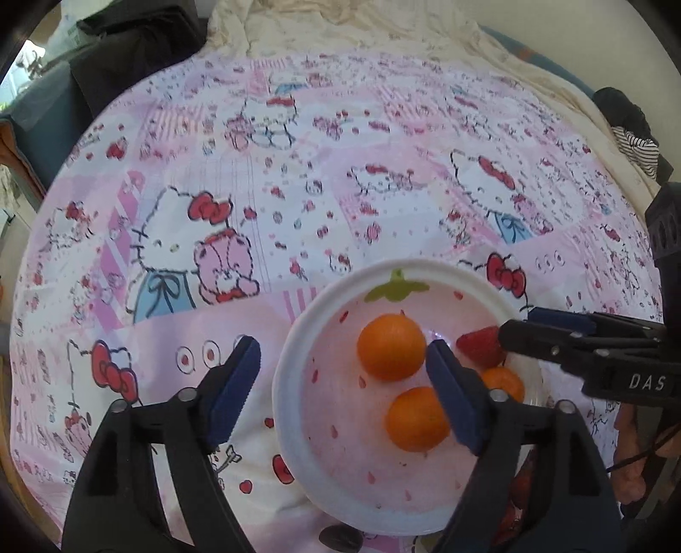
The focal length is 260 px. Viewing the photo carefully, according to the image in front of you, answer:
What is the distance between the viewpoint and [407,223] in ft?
0.718

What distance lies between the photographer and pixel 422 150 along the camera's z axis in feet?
0.918

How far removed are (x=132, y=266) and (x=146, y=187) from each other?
9.1 centimetres

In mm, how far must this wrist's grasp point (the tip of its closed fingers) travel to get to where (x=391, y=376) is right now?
49

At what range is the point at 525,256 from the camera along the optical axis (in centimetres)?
21.6

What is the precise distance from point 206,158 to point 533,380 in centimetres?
36.7

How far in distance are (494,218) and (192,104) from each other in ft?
1.368

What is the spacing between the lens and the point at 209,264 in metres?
0.167

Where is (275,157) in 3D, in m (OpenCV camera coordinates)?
(-0.069, -0.119, 0.245)

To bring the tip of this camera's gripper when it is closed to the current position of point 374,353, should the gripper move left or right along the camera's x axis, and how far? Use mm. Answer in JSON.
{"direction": "right", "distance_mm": 19}

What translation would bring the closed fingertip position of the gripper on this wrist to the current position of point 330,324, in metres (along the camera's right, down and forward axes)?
(-0.007, -0.001, 0.039)

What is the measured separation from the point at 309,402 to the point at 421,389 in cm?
7.0

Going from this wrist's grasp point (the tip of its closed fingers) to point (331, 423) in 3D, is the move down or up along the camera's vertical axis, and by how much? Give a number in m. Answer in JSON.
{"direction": "down", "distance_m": 0.062}

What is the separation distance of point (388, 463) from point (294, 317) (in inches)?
4.75

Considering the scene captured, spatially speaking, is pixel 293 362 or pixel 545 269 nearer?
pixel 293 362

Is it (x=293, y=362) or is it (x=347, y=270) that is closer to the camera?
(x=293, y=362)

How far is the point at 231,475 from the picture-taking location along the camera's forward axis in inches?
4.71

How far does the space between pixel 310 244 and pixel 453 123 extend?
304 millimetres

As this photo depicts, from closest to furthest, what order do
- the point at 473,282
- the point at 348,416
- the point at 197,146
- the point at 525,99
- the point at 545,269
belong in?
the point at 348,416 < the point at 473,282 < the point at 545,269 < the point at 197,146 < the point at 525,99

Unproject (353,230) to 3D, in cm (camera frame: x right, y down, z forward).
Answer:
(0.9, -3.4, 20.7)

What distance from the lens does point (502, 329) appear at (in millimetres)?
129

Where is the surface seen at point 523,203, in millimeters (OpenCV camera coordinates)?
(220, -85, 255)

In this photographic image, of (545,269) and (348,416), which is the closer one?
(348,416)

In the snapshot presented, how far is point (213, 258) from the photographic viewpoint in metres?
0.170

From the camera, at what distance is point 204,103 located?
0.919 feet

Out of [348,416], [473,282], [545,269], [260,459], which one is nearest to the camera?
[260,459]

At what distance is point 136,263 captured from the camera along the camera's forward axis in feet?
0.528
